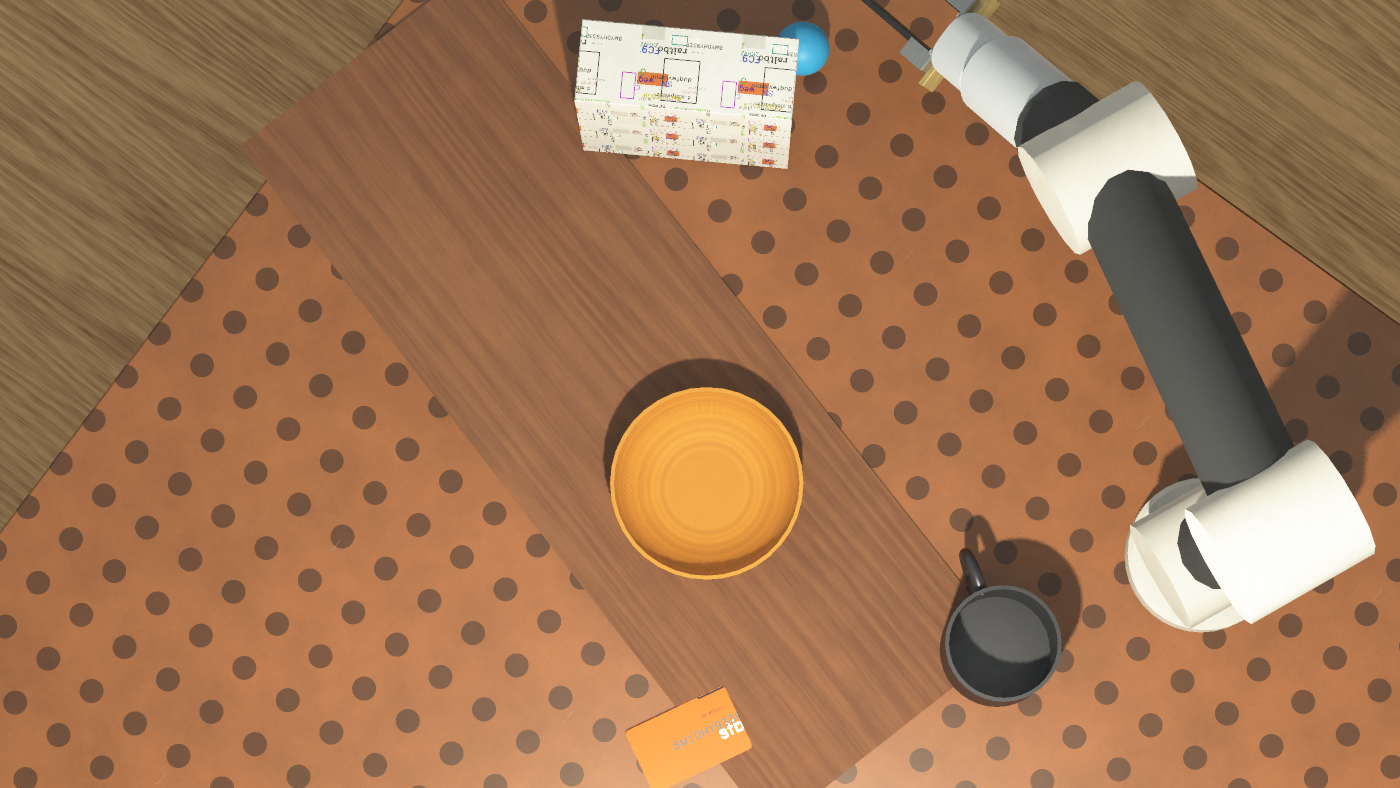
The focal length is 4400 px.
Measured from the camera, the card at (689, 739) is 3.4 m away.
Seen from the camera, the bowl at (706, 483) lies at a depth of 3.5 m.
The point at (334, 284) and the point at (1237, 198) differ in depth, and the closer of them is the point at (334, 284).
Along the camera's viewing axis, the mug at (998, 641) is 3.5 m out.
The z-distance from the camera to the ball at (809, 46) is 3.5 m.
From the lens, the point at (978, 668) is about 3.5 m away.
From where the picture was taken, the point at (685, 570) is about 3.4 m away.
